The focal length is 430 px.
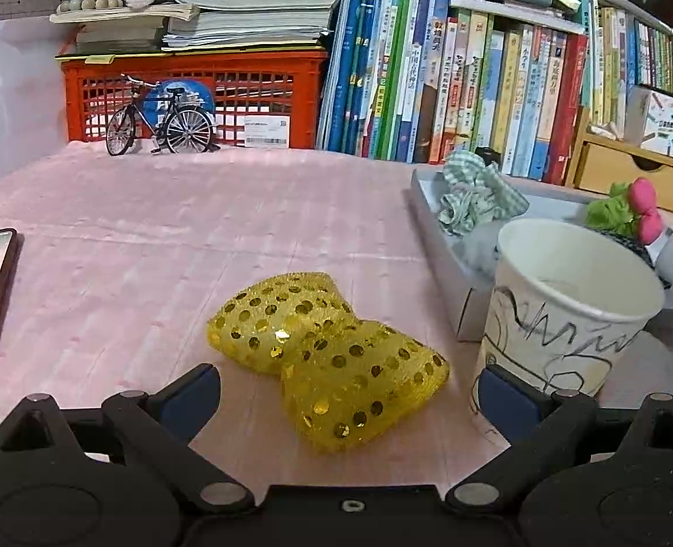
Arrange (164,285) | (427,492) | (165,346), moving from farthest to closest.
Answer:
1. (164,285)
2. (165,346)
3. (427,492)

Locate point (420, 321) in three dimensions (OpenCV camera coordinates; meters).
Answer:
(0.050, 0.029, 0.255)

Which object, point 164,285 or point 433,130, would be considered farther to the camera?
point 433,130

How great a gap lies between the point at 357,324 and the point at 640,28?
68.6 cm

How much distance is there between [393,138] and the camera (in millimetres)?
566

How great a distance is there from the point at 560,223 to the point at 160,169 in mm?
413

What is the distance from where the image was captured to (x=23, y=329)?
0.21 metres

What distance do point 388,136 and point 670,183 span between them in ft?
1.50

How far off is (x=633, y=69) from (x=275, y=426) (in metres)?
0.71

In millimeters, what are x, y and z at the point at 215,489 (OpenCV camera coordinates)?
(-20, 35, 61)

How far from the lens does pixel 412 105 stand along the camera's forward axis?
545 millimetres

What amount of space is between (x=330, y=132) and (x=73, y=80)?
1.245ft

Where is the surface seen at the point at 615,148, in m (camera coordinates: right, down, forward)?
(0.404, -0.181, 0.515)

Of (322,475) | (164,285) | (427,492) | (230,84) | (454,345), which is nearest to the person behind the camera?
(427,492)

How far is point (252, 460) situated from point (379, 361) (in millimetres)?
66

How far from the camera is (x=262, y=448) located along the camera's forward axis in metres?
0.17

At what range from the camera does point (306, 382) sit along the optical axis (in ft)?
0.54

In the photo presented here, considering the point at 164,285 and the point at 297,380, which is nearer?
the point at 297,380

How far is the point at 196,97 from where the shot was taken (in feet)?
1.62

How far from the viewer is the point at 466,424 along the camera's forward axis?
18.8 cm

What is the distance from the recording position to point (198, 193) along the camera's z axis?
0.39 metres

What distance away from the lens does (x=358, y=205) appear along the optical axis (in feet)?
1.31

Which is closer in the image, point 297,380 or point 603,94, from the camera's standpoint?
point 297,380
